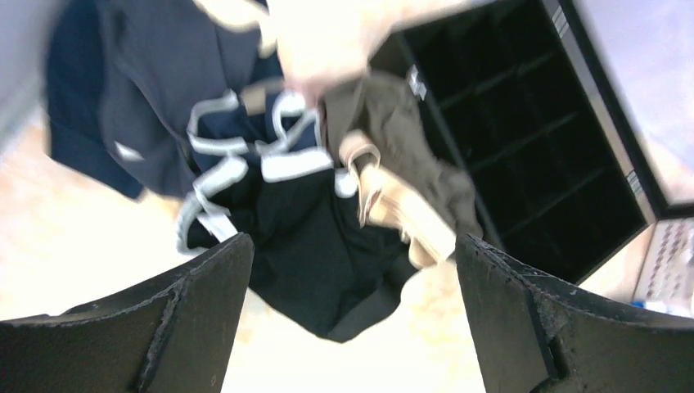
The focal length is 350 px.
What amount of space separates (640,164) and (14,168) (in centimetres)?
68.6

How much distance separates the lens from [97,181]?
313 mm

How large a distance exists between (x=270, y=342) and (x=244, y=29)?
0.32 m

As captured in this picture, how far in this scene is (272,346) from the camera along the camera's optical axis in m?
0.36

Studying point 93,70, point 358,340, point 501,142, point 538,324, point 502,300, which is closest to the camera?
point 538,324

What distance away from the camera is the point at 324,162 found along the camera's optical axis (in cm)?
33.9

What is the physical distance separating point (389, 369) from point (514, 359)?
0.34 metres

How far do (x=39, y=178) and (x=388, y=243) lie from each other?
33.3 cm

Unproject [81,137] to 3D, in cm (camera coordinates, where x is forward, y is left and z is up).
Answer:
(30.3, 23.5, 5.1)

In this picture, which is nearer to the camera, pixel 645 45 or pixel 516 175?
pixel 516 175

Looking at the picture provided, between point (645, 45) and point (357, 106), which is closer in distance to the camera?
point (357, 106)

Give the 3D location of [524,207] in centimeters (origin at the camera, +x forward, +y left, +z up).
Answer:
(42.3, -20.6, -1.3)

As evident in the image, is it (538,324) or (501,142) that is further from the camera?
(501,142)

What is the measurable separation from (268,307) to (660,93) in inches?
25.93

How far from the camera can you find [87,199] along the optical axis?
12.75 inches

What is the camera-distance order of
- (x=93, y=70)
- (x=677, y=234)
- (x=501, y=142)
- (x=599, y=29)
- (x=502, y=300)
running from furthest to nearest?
(x=677, y=234)
(x=599, y=29)
(x=501, y=142)
(x=93, y=70)
(x=502, y=300)

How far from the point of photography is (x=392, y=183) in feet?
1.26

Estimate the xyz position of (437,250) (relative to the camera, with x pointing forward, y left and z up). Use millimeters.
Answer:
(370, -88, -56)

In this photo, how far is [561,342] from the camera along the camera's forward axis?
72mm

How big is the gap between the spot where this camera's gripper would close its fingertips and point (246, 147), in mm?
202

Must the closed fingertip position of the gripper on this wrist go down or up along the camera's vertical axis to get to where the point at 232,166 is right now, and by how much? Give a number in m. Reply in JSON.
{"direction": "up", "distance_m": 0.045}

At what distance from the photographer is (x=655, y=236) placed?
56.5 cm

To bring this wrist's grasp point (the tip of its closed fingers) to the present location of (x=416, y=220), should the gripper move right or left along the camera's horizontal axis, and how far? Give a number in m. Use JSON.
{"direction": "right", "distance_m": 0.066}

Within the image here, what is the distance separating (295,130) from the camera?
0.34 m

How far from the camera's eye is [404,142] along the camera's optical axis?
374mm

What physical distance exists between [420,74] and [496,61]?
127 mm

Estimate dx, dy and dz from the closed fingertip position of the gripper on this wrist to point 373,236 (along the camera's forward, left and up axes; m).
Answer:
(0.228, -0.022, -0.023)
